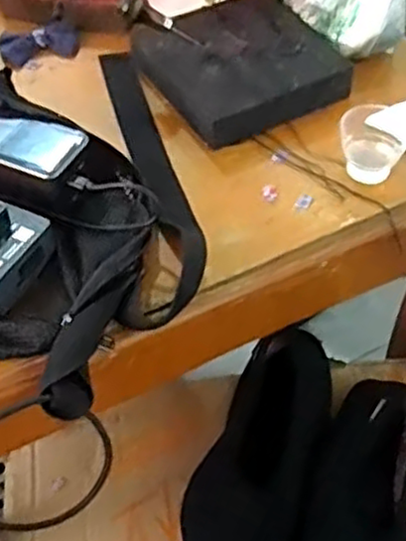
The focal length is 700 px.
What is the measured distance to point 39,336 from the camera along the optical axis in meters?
0.48

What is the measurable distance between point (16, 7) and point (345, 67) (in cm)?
32.8

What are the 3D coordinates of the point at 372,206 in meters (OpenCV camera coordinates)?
(0.136, -0.050, 0.565)

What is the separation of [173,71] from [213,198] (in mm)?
131

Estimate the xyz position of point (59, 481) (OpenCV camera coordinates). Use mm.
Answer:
(-151, 222, 731)

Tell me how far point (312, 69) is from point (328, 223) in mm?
157

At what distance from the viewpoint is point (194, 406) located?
0.79 m

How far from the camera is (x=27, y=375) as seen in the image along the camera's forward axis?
18.85 inches

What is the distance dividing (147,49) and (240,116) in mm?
117

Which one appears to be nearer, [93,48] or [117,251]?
[117,251]

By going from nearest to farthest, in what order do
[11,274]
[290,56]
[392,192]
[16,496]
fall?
[11,274]
[392,192]
[290,56]
[16,496]

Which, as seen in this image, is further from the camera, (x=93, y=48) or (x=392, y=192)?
(x=93, y=48)

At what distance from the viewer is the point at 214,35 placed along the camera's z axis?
2.183 ft

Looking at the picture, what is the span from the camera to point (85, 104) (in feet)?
2.15

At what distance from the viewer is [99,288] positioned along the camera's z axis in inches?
19.41

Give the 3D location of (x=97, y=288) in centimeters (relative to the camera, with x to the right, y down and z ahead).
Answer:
(-7.3, 1.3, 49.2)

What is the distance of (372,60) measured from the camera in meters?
0.70

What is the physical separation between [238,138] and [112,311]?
0.21 m

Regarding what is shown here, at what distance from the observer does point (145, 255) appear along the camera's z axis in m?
0.53

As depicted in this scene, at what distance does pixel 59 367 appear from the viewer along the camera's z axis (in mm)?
455

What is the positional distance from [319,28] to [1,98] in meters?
0.30

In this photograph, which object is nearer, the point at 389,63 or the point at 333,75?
the point at 333,75

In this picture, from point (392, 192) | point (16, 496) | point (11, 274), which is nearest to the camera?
point (11, 274)
